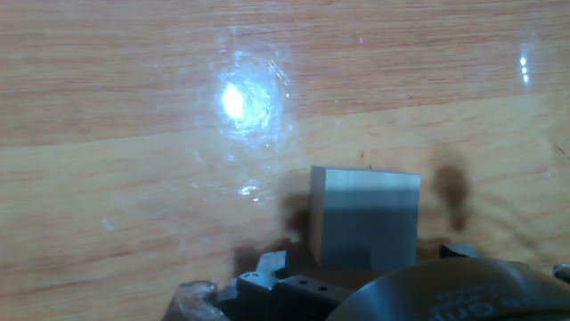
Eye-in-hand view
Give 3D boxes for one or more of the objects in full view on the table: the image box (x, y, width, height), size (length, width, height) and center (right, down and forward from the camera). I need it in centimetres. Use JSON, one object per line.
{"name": "gray metal cube", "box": [309, 167, 111, 104], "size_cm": [6.3, 6.0, 5.8], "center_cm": [4.9, 3.5, 27.3]}

